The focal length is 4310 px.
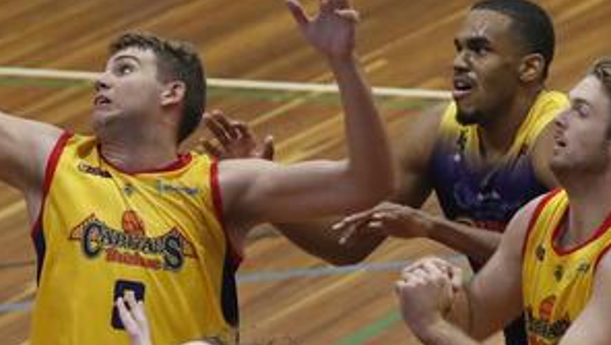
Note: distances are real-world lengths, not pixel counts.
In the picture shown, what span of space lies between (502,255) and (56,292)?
3.96ft

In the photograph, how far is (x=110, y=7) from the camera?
22.0 m

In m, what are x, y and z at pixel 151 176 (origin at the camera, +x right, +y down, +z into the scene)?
(-0.35, 0.01, 9.85)

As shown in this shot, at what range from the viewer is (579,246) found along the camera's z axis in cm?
871

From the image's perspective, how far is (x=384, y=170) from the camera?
9360 millimetres

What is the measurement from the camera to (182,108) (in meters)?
9.95

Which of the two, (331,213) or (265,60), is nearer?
(331,213)

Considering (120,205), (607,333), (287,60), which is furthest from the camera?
(287,60)

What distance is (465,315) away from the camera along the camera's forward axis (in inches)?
354

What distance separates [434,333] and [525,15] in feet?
8.31

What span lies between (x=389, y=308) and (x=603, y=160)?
6592mm

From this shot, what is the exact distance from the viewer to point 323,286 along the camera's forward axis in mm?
15764

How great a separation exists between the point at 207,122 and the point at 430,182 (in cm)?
107

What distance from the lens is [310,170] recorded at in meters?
9.60

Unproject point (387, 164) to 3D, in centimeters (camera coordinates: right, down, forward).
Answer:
(18, -2, 935)

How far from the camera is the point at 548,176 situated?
10348 mm

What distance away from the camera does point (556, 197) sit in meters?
9.01

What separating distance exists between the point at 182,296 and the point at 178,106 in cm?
49

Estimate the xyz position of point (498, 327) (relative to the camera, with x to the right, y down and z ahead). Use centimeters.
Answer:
(41, 33, 918)

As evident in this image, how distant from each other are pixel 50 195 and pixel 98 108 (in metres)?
0.23

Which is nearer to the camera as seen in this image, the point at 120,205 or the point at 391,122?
the point at 120,205

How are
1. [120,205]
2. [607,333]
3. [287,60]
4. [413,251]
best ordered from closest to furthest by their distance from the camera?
[607,333] < [120,205] < [413,251] < [287,60]

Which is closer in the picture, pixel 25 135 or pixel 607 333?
pixel 607 333
